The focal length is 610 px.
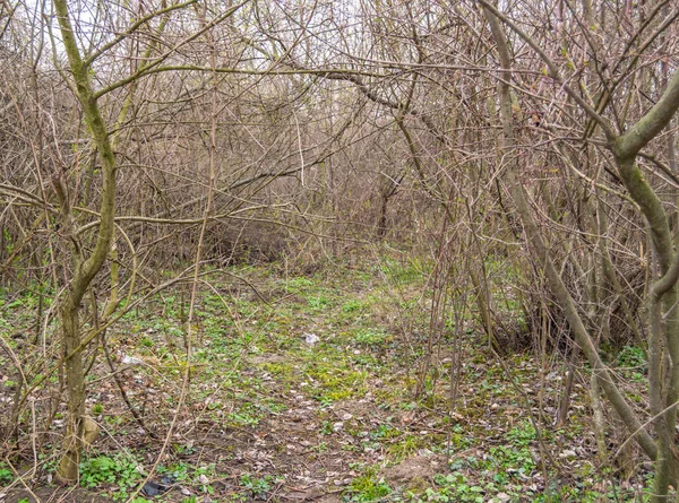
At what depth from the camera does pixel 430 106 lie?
5.65 m

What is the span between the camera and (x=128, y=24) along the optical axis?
15.1ft

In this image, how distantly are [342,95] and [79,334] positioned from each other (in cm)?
555

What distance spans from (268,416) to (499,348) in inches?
96.4

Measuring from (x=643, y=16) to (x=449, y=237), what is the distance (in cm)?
233

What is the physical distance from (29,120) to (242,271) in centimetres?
603

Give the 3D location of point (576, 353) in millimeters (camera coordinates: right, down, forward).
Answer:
(1494, 642, 3857)

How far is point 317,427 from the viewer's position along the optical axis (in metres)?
4.96

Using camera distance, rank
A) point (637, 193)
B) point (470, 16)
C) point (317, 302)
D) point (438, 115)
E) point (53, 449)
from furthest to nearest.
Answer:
point (317, 302), point (438, 115), point (470, 16), point (53, 449), point (637, 193)

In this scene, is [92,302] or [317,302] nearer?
[92,302]

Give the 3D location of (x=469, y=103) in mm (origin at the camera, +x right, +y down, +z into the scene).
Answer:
(927, -1060, 4379)

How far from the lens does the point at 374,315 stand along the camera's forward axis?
8.09 m

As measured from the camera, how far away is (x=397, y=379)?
5.91m

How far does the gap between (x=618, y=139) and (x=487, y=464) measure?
2.71m

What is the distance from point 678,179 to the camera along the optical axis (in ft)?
8.02

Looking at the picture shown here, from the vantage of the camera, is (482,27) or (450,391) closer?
(482,27)

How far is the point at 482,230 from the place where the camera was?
5.07m

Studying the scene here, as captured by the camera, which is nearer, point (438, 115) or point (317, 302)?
point (438, 115)

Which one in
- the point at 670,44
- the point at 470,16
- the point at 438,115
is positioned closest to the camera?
the point at 670,44

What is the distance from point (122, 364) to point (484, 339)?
3634 mm

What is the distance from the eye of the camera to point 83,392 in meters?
3.45

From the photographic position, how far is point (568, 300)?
3.16 metres

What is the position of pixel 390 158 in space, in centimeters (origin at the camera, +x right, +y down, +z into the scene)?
(75, -136, 895)
